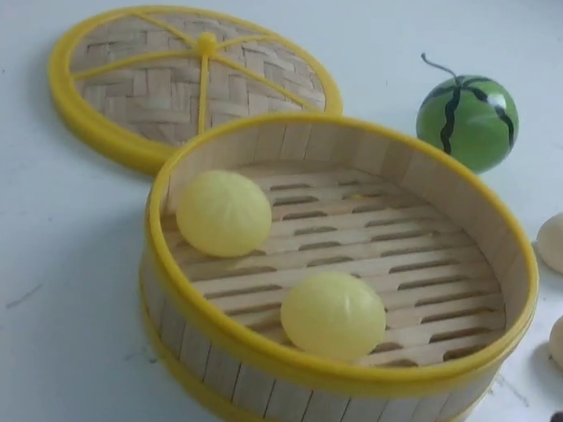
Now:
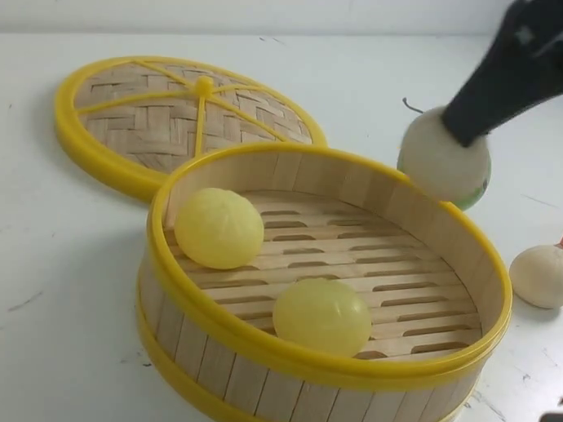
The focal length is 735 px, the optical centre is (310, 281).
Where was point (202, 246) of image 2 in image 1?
[205, 235]
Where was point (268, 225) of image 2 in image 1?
[276, 203]
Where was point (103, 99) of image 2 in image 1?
[99, 61]
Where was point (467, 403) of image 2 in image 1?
[489, 390]
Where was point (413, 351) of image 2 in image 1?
[431, 340]
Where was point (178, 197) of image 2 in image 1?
[178, 181]
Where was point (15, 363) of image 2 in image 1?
[15, 367]
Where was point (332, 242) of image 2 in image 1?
[346, 218]
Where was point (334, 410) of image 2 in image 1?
[346, 415]
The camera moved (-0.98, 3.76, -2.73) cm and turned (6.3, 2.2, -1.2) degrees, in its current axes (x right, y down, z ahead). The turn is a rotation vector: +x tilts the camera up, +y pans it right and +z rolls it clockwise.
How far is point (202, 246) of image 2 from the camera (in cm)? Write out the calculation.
Same point in image 1: (205, 235)
Lens distortion: small
Corrected for the turn = (205, 235) rotated by (-6.3, -2.2, 1.2) degrees = (176, 313)
Disparity in y = 313 − 246 = 67 px
Pixels from centre = 313 − 281 = 32 px
Depth = (focal length × move down − pixels from centre × move ahead) ÷ disparity = (735 × 3.76 − 32 × (-2.73)) ÷ 67 = (2763.6 − (-87.36)) ÷ 67 = 2850.96 ÷ 67 = 42.6 cm
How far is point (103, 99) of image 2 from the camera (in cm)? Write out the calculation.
Same point in image 1: (99, 61)
Lens distortion: small
Corrected for the turn = (99, 61) rotated by (-6.3, -2.2, 1.2) degrees = (78, 140)
Disparity in y = 140 − 99 = 41 px
Pixels from centre = 140 − 281 = -141 px
Depth = (focal length × move down − pixels from centre × move ahead) ÷ disparity = (735 × 3.76 − (-141) × (-2.73)) ÷ 41 = (2763.6 − 384.93) ÷ 41 = 2378.67 ÷ 41 = 58.0 cm
